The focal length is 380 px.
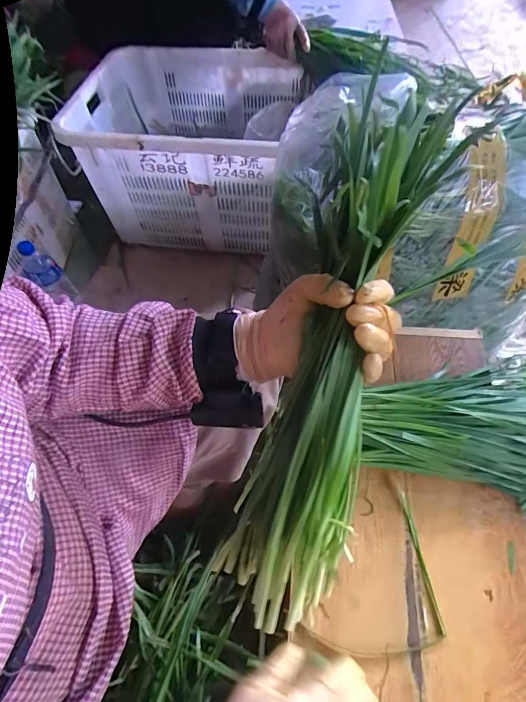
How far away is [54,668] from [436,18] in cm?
266.2

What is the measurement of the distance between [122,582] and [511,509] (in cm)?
48.8

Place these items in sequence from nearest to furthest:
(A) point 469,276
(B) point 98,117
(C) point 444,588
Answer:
(C) point 444,588 → (A) point 469,276 → (B) point 98,117

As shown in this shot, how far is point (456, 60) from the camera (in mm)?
1529

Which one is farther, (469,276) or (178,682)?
(469,276)

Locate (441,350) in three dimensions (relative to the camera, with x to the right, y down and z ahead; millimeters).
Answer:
(304, 0, 640)

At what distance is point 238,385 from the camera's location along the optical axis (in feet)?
1.18

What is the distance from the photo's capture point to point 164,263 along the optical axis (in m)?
1.13

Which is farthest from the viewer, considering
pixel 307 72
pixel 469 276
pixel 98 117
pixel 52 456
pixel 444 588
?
pixel 98 117

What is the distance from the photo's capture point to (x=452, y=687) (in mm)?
410

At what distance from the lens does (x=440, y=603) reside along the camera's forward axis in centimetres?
45.1

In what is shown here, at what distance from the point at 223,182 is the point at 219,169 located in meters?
0.04

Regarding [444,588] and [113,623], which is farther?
[444,588]

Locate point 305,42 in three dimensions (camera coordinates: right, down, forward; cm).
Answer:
(10.3, -75.4, 91.9)

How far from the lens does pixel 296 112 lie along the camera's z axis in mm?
618

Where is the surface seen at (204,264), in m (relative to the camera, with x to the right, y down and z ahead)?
(-0.175, -0.257, 1.124)

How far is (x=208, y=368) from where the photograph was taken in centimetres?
35.6

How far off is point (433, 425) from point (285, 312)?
0.32m

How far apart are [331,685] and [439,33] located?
2391 mm

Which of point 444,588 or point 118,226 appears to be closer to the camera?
point 444,588

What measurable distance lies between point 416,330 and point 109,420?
519 millimetres

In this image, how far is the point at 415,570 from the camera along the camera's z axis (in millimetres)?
467

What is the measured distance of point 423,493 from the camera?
20.54 inches
